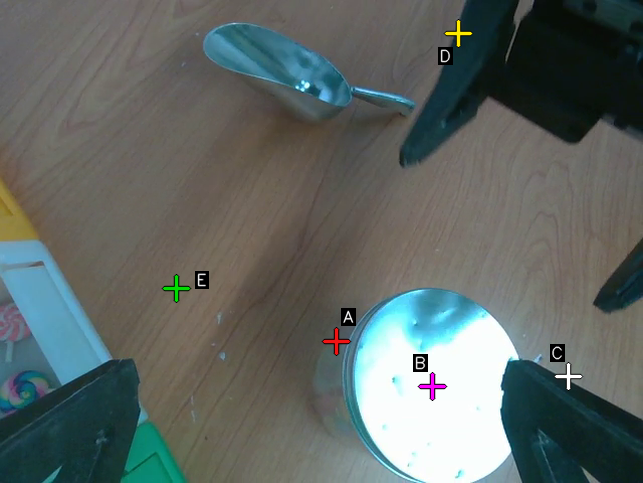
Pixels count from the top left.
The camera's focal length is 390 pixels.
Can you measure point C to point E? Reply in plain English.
As the crow flies, point C to point E is 29.8 centimeters.
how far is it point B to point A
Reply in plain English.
Between point B and point A, the distance is 10.6 centimeters.
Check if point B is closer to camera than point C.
yep
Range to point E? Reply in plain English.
The range from the camera to point E is 26.2 centimeters.
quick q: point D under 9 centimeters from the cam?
nope
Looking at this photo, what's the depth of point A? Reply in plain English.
The distance between the lens and point A is 27.2 centimeters.
